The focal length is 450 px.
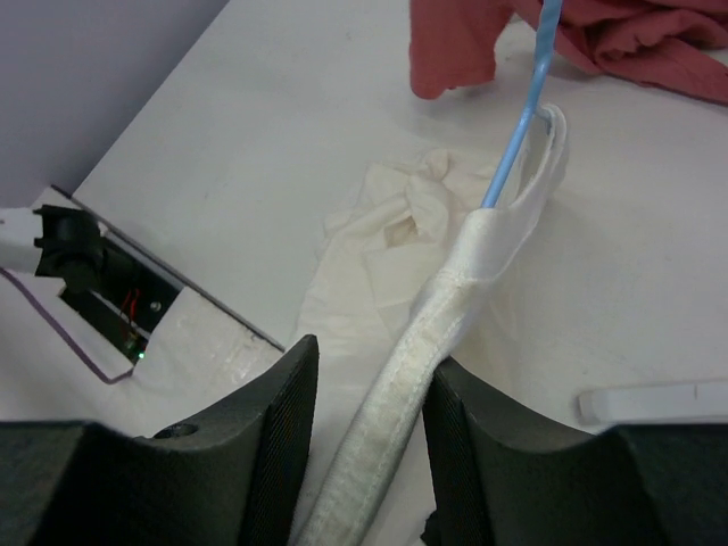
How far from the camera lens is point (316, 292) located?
55.0cm

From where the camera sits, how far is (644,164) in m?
0.507

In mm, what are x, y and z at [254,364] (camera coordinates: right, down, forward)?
(-146, 104, 549)

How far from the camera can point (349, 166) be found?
62.5 cm

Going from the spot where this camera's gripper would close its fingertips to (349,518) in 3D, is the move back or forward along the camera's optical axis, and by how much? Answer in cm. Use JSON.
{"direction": "back", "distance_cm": 3.3}

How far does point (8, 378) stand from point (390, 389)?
2.507 feet

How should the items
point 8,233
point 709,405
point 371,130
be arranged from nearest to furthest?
point 709,405
point 8,233
point 371,130

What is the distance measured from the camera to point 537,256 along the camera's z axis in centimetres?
50.4

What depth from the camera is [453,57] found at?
1.674 ft

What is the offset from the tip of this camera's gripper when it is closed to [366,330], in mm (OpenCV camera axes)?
(-6, 39, 361)

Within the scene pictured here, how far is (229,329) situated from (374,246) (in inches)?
8.63

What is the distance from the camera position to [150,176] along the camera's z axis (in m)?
0.735

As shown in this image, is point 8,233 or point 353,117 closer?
point 8,233

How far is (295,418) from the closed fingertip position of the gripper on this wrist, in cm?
5.3

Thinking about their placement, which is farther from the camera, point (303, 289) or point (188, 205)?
point (188, 205)

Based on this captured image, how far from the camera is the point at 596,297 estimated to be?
470mm

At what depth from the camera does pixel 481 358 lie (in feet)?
1.578

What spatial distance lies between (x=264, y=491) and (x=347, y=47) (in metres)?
0.758

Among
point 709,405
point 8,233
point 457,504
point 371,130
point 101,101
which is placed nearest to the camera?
point 457,504

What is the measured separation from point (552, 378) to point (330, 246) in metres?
0.296

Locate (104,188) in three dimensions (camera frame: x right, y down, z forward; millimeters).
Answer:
(-460, -157, 757)

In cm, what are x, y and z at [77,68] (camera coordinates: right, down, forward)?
(-49.4, -35.4, 74.0)

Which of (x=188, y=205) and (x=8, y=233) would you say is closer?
(x=8, y=233)

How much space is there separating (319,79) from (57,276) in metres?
0.464

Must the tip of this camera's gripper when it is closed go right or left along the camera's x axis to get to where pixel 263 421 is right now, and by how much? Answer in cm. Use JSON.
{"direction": "left", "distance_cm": 1.9}

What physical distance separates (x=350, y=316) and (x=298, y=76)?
430 millimetres

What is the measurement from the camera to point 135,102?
0.840 m
